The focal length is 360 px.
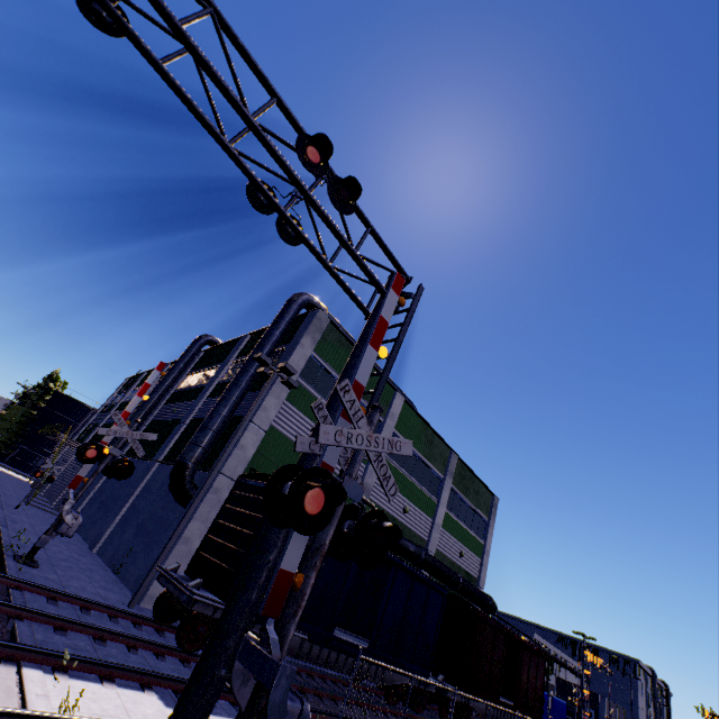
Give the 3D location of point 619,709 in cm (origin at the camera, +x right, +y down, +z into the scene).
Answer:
(4996, 6723, 6906)

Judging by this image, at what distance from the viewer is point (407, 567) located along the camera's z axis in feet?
49.4

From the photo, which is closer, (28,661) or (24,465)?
(28,661)

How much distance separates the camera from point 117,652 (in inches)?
315

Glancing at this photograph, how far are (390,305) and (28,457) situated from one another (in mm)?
71214

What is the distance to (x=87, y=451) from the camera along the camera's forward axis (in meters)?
12.5

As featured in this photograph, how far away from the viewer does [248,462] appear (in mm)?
16062

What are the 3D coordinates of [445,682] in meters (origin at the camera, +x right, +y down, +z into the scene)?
(4.12, 15.48, 17.23)

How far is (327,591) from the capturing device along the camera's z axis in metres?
12.2

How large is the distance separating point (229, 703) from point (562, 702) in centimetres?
4538

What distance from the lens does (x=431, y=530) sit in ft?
82.2

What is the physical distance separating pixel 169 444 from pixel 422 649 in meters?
16.8

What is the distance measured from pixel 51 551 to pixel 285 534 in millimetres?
15012

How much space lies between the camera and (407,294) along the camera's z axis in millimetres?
8414

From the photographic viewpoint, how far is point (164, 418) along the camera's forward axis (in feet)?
84.8

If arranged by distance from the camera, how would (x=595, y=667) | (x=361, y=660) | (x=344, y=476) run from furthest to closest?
(x=595, y=667)
(x=361, y=660)
(x=344, y=476)

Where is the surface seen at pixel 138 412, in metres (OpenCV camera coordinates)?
(-15.97, 3.86, 26.00)

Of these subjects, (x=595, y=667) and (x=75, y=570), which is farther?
(x=595, y=667)

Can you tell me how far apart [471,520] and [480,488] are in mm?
2905

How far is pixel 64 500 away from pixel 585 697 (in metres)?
56.6

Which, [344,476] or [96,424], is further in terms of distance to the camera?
[96,424]

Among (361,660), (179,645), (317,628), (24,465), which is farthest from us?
(24,465)

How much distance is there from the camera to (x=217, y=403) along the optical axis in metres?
16.7
